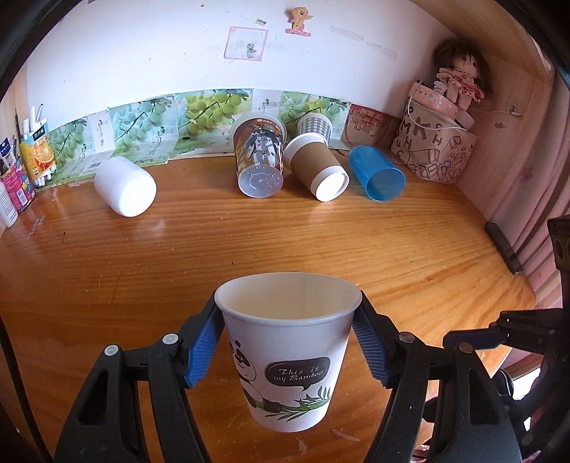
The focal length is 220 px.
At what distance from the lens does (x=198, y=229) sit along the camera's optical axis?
22.5 cm

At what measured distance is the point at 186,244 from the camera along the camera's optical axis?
0.686ft

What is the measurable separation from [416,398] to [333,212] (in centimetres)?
25.1

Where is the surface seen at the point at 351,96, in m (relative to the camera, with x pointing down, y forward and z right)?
(-0.310, 0.391, 0.144)

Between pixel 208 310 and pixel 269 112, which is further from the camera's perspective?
pixel 269 112

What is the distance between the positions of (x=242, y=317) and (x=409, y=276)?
0.219 m

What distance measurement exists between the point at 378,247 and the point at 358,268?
4.8 centimetres

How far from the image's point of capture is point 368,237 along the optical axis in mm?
258

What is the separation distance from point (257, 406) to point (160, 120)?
468 millimetres

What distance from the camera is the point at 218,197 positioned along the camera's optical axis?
26.7 centimetres

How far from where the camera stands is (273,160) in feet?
0.796

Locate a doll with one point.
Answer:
(460, 78)

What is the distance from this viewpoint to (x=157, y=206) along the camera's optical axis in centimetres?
24.0

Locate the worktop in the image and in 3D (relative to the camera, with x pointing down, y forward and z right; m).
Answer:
(249,242), at (0.005, 0.225, -0.037)

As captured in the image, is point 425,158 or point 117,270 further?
point 425,158

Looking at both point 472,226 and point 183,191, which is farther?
point 472,226

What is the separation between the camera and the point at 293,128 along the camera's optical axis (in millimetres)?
426

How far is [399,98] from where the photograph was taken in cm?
40.5

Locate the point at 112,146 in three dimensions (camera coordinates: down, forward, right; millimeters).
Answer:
(-197, 329, -372)
